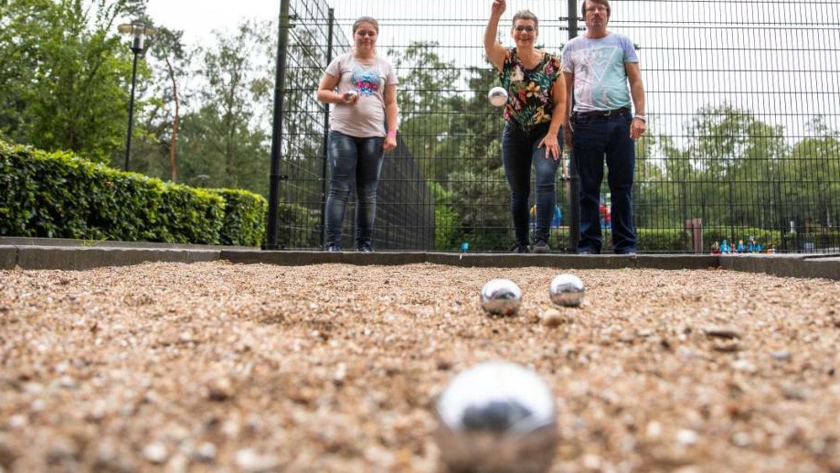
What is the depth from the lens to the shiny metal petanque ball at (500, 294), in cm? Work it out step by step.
Opposite edges: (479, 297), (522, 297)
Actual span across the view ≈ 13.1 cm
Apparent span = 522 − 479 = 43 px
Focal length ≈ 600 px
Distance = focal length × actual span ÷ apparent span = 600 × 13.1 ÷ 43 = 182.8 cm
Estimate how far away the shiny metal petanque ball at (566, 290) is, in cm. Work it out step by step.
Opposite edges: (548, 290), (585, 290)
Actual span across the view ≈ 12.4 cm
Apparent span = 585 − 548 = 37 px
Distance = focal length × actual span ÷ apparent span = 600 × 12.4 ÷ 37 = 201.1 cm
